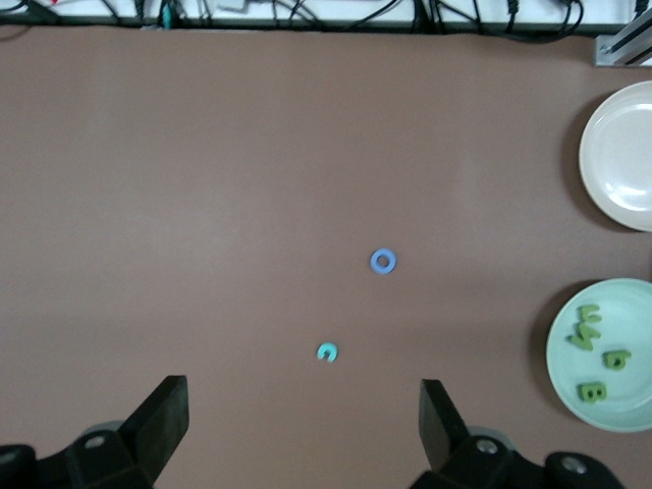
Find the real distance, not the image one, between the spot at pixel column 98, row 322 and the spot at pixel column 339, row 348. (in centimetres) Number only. 34.1
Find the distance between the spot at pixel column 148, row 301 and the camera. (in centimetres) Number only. 54.9
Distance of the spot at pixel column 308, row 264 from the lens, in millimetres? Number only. 544
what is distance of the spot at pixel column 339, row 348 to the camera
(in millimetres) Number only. 543
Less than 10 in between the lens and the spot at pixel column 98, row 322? no
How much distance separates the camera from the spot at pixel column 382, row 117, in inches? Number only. 21.4
